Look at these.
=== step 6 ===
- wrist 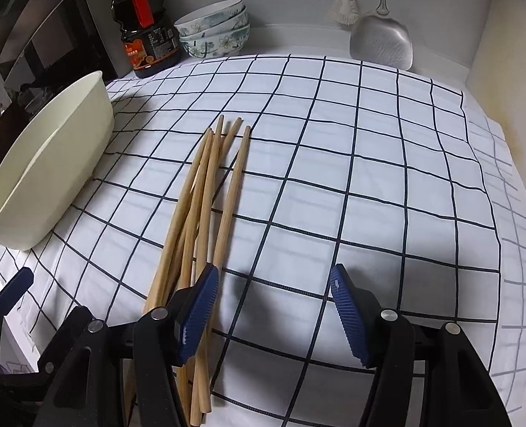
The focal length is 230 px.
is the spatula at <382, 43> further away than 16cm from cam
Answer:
Yes
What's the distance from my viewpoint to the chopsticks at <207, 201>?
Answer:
16.2cm
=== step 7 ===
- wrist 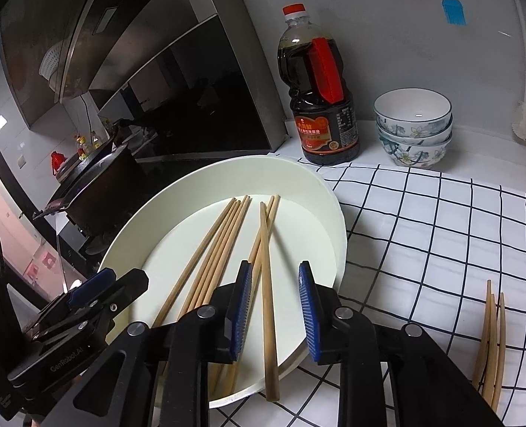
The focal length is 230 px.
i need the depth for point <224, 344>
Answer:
6.6cm
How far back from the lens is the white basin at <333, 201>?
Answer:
17.6cm
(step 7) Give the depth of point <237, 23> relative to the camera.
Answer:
29.9cm
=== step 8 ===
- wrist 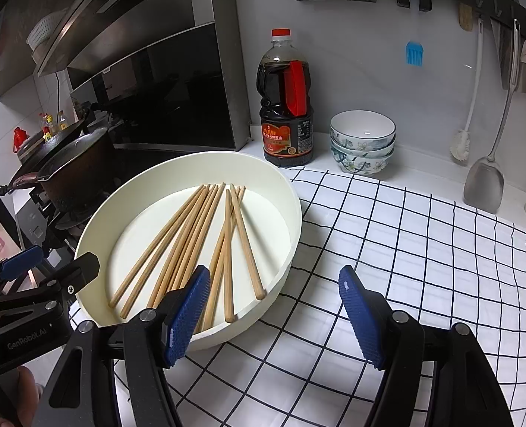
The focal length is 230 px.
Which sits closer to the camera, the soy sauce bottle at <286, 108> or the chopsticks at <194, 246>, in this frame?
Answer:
The chopsticks
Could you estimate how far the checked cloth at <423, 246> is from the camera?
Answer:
25.9cm
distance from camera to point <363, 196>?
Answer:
33.3cm
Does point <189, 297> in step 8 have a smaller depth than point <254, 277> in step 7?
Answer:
Yes
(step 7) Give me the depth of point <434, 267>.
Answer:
17.6cm
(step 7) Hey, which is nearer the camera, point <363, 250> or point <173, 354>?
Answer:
Point <173, 354>
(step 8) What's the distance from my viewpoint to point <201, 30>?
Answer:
32.2cm
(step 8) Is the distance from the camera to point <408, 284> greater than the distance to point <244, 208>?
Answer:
No
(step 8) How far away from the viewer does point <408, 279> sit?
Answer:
23.0cm
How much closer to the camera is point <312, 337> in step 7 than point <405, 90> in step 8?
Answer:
24.6cm
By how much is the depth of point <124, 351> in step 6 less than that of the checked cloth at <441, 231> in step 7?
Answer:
13.5cm
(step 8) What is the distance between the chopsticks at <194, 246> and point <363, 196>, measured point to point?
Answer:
25.8cm
